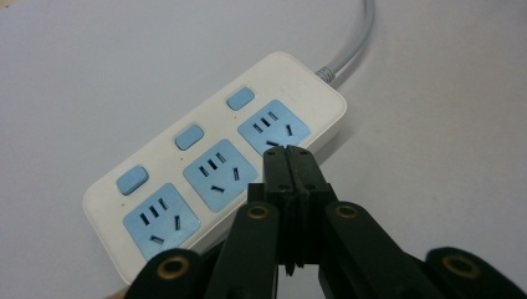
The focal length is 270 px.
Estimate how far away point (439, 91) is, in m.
0.209
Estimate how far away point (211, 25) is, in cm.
25.5
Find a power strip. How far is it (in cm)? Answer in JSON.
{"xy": [163, 202], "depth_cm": 15.6}
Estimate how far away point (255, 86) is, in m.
0.185
